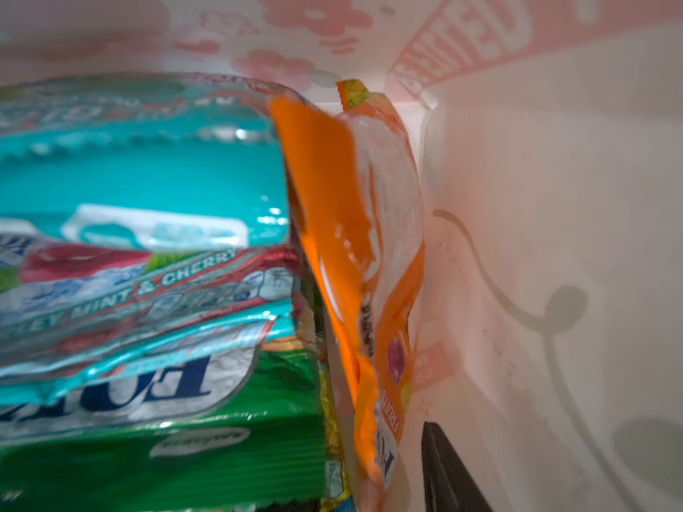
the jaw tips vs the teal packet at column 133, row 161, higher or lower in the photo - lower
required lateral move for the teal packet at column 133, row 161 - left
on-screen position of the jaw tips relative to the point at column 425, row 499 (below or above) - above
